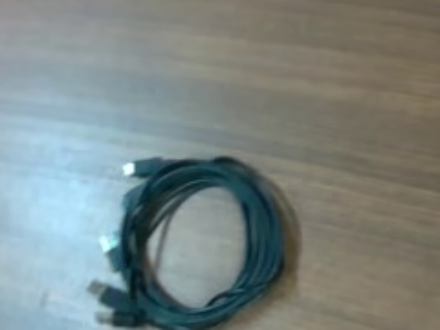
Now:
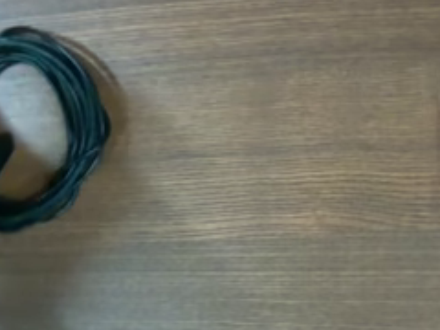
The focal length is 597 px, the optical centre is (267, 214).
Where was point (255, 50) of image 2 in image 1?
[433, 242]
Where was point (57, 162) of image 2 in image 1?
[226, 283]
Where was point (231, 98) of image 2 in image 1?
[399, 278]
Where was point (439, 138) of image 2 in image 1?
out of view
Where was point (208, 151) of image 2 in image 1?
[362, 318]
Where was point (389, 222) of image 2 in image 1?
out of view
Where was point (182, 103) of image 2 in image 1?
[352, 268]
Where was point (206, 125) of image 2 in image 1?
[368, 295]
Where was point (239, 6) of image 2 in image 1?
[429, 199]
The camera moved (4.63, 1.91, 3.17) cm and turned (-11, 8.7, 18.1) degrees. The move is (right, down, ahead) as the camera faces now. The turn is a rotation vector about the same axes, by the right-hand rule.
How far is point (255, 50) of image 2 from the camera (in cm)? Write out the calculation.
Same point in image 1: (433, 242)
Lens distortion: small
Corrected for the turn = (433, 242) rotated by (11, -8.7, -18.1) degrees = (324, 91)
Shift in x = 324 - 255 = 69 px
Pixels from centre = 324 - 267 = 57 px
Depth = (focal length * move right - pixels from centre * move ahead) / shift = (597 * 4.63 - 57 * 3.17) / 69 = (2764.11 - 180.69) / 69 = 2583.42 / 69 = 37.4 cm
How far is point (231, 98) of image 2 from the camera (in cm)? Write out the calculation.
Same point in image 1: (399, 278)
Lens distortion: small
Corrected for the turn = (399, 278) rotated by (11, -8.7, -18.1) degrees = (303, 135)
Shift in x = 303 - 231 = 72 px
Pixels from centre = 303 - 267 = 36 px
Depth = (focal length * move right - pixels from centre * move ahead) / shift = (597 * 4.63 - 36 * 3.17) / 72 = (2764.11 - 114.12) / 72 = 2649.99 / 72 = 36.8 cm
